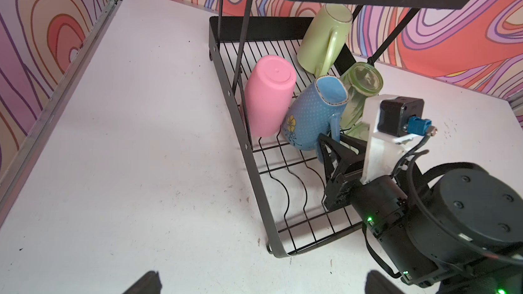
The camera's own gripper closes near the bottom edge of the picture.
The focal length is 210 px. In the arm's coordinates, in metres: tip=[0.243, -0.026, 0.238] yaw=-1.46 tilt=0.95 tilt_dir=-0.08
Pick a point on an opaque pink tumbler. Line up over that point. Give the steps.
Opaque pink tumbler: at (272, 81)
Spot straight below the gripper: (220, 280)
Error right in the image ≈ 0.041 m
Error up in the image ≈ 0.222 m
Image right, in the arm's axes = (cos(yaw), sin(yaw)) = (cos(-1.46), sin(-1.46)) = (0.111, -0.994)
Image up, in the arm's axes = (-sin(yaw), cos(yaw)) = (0.994, 0.111)
Move = error right × image right + error up × image up = 0.041 × (0.111, -0.994) + 0.222 × (0.994, 0.111) = (0.225, -0.016) m
Goal = tip + move = (0.243, -0.026) + (0.225, -0.016) = (0.468, -0.042) m
Length of the move = √(0.225² + (-0.016)²) = 0.226 m
Lined up to begin with (within 0.02 m)? 0.226 ≥ 0.02, so no
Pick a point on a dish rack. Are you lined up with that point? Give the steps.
Dish rack: at (284, 169)
Spot straight below the gripper: (220, 280)
Error right in the image ≈ 0.095 m
Error up in the image ≈ 0.156 m
Image right, in the arm's axes = (cos(yaw), sin(yaw)) = (cos(-1.46), sin(-1.46)) = (0.111, -0.994)
Image up, in the arm's axes = (-sin(yaw), cos(yaw)) = (0.994, 0.111)
Move = error right × image right + error up × image up = 0.095 × (0.111, -0.994) + 0.156 × (0.994, 0.111) = (0.166, -0.077) m
Goal = tip + move = (0.243, -0.026) + (0.166, -0.077) = (0.409, -0.103) m
Length of the move = √(0.166² + (-0.077)²) = 0.183 m
Lined up (within 0.02 m)? 0.183 ≥ 0.02, so no
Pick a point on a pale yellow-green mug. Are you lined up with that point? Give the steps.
Pale yellow-green mug: at (328, 29)
Spot straight below the gripper: (220, 280)
Error right in the image ≈ 0.156 m
Error up in the image ≈ 0.379 m
Image right, in the arm's axes = (cos(yaw), sin(yaw)) = (cos(-1.46), sin(-1.46)) = (0.111, -0.994)
Image up, in the arm's axes = (-sin(yaw), cos(yaw)) = (0.994, 0.111)
Move = error right × image right + error up × image up = 0.156 × (0.111, -0.994) + 0.379 × (0.994, 0.111) = (0.394, -0.113) m
Goal = tip + move = (0.243, -0.026) + (0.394, -0.113) = (0.637, -0.139) m
Length of the move = √(0.394² + (-0.113)²) = 0.410 m
Lined up (within 0.02 m)? 0.410 ≥ 0.02, so no
